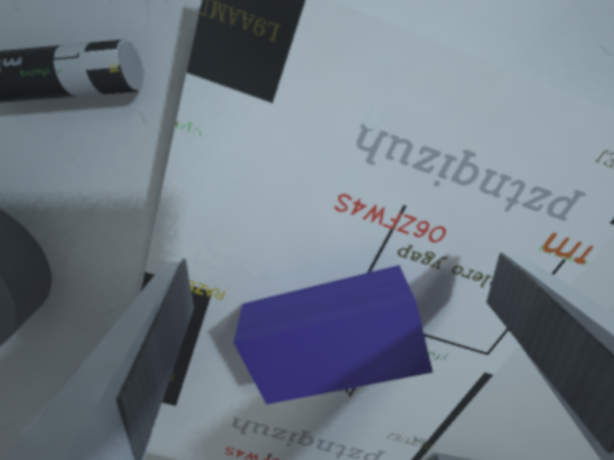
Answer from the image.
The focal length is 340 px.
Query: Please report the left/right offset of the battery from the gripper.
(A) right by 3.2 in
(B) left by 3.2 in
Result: (B) left by 3.2 in
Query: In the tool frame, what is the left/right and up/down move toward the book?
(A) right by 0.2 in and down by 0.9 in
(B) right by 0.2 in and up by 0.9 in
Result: (B) right by 0.2 in and up by 0.9 in
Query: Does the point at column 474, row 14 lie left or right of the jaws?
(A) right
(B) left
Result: (A) right
